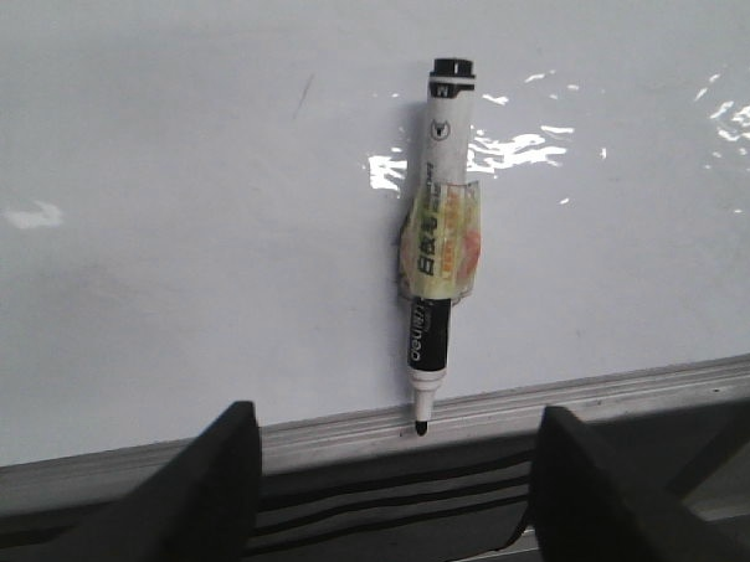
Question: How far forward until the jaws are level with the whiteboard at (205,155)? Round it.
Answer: Around 12 centimeters forward.

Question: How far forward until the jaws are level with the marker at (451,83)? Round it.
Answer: Around 10 centimeters forward.

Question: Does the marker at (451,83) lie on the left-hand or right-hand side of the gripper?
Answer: Hmm, right.

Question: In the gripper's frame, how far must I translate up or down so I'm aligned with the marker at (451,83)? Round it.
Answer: Shift 6 centimeters up.

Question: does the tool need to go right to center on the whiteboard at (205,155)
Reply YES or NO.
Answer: NO

